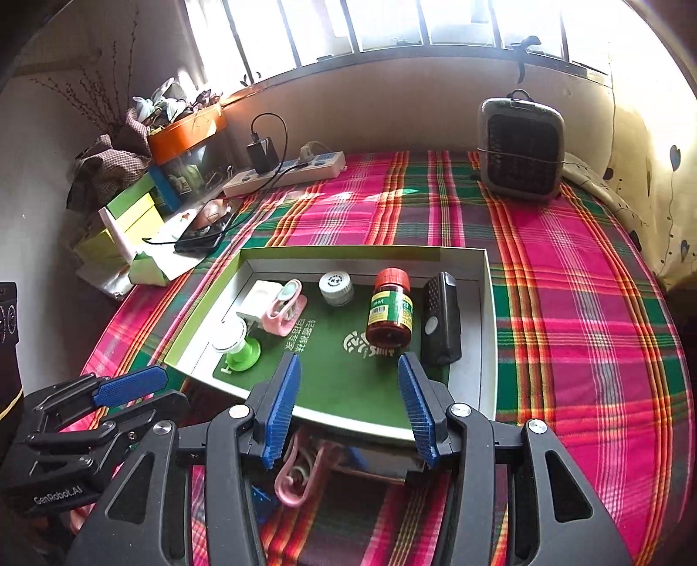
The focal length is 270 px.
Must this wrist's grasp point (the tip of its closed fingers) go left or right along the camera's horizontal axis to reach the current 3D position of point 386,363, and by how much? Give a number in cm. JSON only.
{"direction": "right", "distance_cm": 2.7}

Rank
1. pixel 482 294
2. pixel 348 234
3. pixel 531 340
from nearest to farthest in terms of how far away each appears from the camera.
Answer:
pixel 531 340 → pixel 482 294 → pixel 348 234

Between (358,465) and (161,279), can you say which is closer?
(358,465)

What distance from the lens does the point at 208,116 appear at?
48.8cm

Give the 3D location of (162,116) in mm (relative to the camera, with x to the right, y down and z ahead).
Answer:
(-464, -443, 441)

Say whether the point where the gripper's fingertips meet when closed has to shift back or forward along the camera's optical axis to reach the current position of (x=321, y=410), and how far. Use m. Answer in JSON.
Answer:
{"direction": "forward", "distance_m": 0.041}

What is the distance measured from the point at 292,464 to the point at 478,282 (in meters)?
0.198

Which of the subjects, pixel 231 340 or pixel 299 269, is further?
pixel 299 269

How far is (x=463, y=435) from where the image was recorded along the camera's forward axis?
6.6cm

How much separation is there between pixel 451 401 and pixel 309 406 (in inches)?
4.65

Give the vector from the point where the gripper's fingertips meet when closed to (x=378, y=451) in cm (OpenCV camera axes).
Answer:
(1.8, 5.7, 0.8)

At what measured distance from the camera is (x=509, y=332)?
0.578 feet

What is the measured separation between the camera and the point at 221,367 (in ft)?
0.690

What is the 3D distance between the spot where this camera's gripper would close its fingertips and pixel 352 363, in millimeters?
64

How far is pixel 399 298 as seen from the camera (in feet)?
0.596

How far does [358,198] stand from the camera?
1.192 feet

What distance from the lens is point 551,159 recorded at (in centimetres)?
22.5

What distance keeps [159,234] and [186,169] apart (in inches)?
11.35

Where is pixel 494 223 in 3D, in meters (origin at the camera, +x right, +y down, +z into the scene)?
(0.169, -0.079, 0.267)

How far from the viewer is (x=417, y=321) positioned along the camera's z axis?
0.201 m

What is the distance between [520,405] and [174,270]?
403mm

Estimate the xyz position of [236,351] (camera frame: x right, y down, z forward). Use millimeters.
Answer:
(-87, 47, 196)

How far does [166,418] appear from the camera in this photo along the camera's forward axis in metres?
0.106

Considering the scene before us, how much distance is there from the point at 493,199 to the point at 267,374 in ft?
1.092

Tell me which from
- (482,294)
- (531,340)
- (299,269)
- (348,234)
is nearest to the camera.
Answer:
(531,340)

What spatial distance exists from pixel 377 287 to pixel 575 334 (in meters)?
0.172
